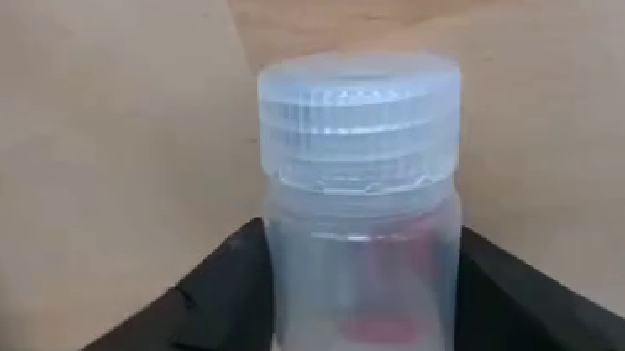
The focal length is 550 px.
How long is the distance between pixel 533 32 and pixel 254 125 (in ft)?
0.18

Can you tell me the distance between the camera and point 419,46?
10.0 cm

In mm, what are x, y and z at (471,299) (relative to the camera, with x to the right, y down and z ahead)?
(26, 20, 89)

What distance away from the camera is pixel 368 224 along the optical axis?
0.296 ft

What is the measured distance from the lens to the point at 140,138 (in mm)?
123

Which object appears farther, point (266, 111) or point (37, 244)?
point (37, 244)

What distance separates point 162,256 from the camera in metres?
0.13

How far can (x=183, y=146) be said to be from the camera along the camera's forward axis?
0.12m

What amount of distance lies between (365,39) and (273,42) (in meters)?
0.02

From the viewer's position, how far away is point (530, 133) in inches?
3.93

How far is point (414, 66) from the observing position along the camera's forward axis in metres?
0.09

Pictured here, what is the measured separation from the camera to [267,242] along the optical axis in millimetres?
97

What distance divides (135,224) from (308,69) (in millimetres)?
63

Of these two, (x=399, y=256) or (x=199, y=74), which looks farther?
(x=199, y=74)

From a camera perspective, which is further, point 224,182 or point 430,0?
point 224,182

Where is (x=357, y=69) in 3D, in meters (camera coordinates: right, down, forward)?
(0.008, -0.018, 0.094)

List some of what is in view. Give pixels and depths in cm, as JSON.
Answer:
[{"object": "cap", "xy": [360, 120], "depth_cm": 8.6}, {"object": "translucent pill bottle", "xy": [362, 235], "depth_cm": 9.1}]

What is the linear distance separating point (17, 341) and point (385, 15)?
13.7cm
